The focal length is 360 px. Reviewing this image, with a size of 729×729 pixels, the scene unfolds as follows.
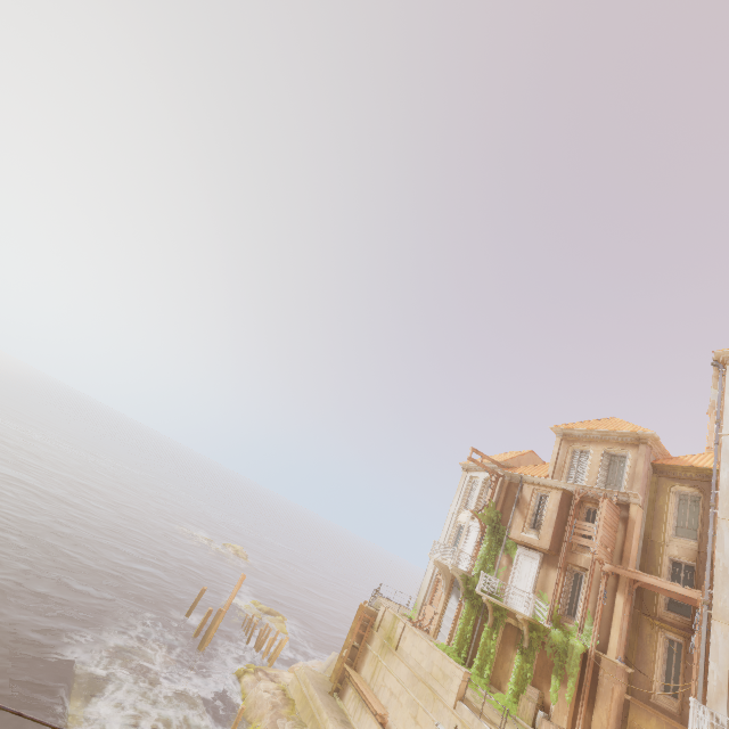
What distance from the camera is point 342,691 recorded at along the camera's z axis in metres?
22.3

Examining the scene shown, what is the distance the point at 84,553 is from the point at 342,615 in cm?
4306

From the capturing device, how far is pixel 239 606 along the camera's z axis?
3872 centimetres

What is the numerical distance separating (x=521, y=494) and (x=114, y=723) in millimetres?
25132

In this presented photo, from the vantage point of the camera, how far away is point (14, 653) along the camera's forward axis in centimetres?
1880

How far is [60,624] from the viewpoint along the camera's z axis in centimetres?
2281

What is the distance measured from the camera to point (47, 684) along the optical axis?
1800cm

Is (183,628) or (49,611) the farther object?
(183,628)

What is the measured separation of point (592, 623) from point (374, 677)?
12.5 metres

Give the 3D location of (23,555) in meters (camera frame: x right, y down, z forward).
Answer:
(-26.70, 14.93, 28.53)

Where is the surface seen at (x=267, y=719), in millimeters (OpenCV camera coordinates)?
(-5398, 19666, 20203)

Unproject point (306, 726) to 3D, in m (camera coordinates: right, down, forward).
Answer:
(-3.22, 20.25, 20.41)

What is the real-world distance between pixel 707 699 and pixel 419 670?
12.0m

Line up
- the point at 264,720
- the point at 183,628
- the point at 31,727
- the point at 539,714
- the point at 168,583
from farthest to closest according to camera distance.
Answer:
the point at 168,583 > the point at 183,628 > the point at 264,720 > the point at 539,714 > the point at 31,727

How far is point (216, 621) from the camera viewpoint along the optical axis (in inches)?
1056

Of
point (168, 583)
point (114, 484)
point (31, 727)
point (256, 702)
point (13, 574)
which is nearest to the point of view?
point (31, 727)

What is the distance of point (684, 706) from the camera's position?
1647cm

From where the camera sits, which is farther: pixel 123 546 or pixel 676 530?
pixel 123 546

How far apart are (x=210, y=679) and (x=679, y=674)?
2774 centimetres

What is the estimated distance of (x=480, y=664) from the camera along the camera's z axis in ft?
70.2

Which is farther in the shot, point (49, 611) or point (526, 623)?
point (49, 611)

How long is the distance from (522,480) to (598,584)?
25.2ft

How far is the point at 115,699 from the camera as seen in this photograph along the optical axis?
17844 millimetres
